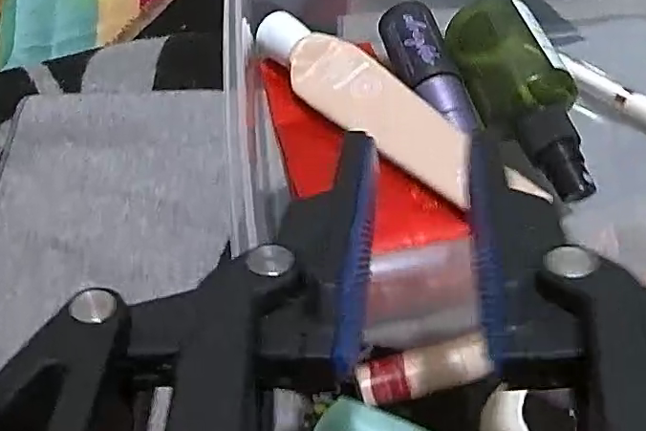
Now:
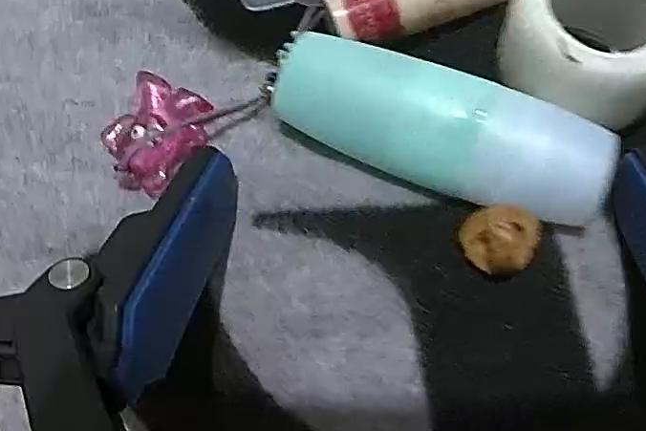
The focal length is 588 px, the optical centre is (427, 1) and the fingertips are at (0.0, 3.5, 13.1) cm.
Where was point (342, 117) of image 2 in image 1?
out of view
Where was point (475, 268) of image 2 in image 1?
out of view
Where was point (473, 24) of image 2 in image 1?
[464, 389]
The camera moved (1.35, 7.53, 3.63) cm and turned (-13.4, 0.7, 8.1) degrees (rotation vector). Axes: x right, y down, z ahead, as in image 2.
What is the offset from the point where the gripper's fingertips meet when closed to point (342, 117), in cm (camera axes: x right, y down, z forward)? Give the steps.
Same point in image 1: out of view, so can't triangulate
Depth by eye ≈ 11.7 cm
Right of the camera = (x - centre x) × depth / focal length = (342 - 427) × 11.7 / 588 = -1.7 cm
Down from the camera = (y - centre y) × depth / focal length = (117 - 1) × 11.7 / 588 = 2.3 cm
From the fingertips = (right, down, depth) - fingertips = (-1.7, 2.3, 11.7) - (0.0, 3.5, 13.1) = (-1.7, -1.2, -1.4) cm
Between the fingers? maybe
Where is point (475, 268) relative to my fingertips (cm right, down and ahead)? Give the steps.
Same point in image 1: out of view, so can't triangulate
Depth by eye ≈ 10.8 cm
Right of the camera ≈ 1.0 cm
Down from the camera ≈ 5.3 cm
From the fingertips = (right, down, depth) - fingertips = (1.0, 5.3, 10.8) - (0.0, 3.5, 13.1) = (1.0, 1.8, -2.3) cm
Between the fingers? maybe
